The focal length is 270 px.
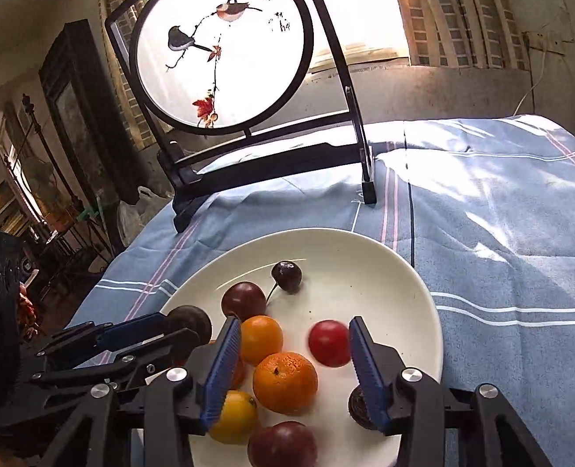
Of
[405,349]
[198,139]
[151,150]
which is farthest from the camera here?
[151,150]

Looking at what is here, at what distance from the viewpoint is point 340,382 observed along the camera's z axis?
0.17m

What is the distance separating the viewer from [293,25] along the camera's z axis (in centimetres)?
29.7

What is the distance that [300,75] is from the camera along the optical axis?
13.44 inches

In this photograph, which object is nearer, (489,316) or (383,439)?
(383,439)

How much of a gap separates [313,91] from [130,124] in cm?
80.7

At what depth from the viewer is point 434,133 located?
1.456ft

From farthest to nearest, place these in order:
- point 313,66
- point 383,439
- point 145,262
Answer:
point 313,66, point 145,262, point 383,439

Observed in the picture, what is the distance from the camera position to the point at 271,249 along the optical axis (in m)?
0.28

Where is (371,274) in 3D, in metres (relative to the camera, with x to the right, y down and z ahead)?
(0.070, 0.034, 0.218)

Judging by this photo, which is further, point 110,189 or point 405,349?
point 110,189

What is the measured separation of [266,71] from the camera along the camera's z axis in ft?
1.14

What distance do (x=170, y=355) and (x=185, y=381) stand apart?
7.4 cm

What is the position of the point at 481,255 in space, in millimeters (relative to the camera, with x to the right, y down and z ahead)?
(185, 18, 211)

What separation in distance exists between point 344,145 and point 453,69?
2.558 ft

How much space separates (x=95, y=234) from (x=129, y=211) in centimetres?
109.1

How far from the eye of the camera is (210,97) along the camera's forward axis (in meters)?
0.38

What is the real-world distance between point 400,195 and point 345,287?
173mm

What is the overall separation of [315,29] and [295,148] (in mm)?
193

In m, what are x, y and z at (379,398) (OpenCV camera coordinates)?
(0.028, 0.050, 0.068)

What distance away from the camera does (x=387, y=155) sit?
1.429ft

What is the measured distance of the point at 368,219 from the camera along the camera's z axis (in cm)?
32.1
